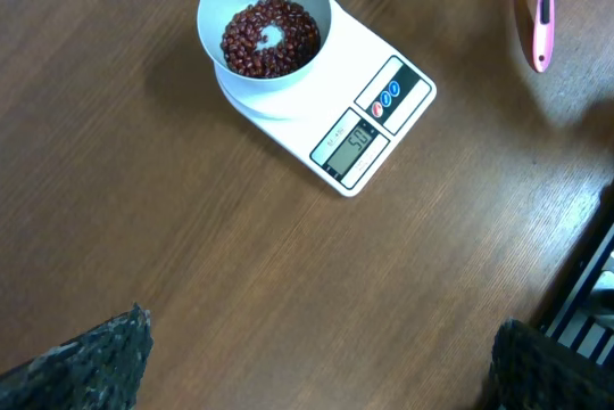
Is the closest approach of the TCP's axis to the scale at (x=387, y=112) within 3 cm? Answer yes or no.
no
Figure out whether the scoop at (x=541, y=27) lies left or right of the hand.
right
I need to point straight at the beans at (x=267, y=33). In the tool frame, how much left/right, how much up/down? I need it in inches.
left 2.4 in and up 2.5 in
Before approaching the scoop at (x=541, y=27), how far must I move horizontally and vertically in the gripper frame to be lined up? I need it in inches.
right 9.2 in and up 2.8 in
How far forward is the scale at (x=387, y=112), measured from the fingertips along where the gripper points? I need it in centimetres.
31.6 cm
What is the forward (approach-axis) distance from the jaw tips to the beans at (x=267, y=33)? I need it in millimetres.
332 mm
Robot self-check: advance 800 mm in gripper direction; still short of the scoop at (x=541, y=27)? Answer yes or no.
no
